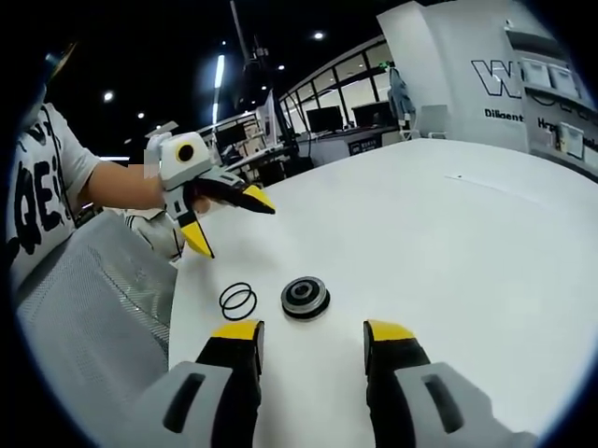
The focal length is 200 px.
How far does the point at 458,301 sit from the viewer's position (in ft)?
0.404

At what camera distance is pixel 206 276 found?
26.5 centimetres

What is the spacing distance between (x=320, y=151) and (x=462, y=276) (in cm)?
236.0

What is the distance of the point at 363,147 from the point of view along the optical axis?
2006mm

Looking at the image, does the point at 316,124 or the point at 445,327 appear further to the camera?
the point at 316,124

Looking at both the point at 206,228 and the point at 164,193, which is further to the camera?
the point at 206,228

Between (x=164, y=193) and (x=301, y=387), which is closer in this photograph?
(x=301, y=387)

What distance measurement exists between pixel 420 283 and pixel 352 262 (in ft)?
0.258

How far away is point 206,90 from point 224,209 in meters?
3.876

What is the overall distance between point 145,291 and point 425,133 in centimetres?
255.1

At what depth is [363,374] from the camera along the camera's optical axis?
104mm

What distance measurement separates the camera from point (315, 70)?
3.199 meters

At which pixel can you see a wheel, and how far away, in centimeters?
(306,297), 16.2 centimeters

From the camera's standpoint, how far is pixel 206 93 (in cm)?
291.0

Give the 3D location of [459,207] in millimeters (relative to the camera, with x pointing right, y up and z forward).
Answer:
(235, 32, 240)

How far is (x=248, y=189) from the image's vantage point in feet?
0.771

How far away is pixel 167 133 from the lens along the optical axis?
0.211 meters

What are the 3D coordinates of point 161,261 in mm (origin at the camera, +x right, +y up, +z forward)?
(-278, -63, 293)

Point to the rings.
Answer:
(238, 300)
